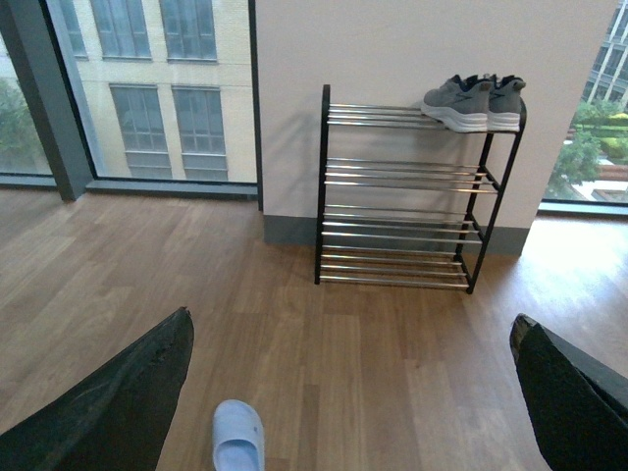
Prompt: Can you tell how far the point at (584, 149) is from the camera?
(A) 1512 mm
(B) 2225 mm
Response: A

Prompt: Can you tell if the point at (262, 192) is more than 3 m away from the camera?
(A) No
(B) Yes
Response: A

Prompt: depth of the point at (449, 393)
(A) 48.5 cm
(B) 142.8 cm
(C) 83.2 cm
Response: C

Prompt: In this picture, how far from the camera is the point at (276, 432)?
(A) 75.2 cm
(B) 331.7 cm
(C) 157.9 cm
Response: A

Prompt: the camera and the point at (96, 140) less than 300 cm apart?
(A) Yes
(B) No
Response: A

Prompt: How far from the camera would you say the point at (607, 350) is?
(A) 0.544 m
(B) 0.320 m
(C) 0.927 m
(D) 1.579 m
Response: C

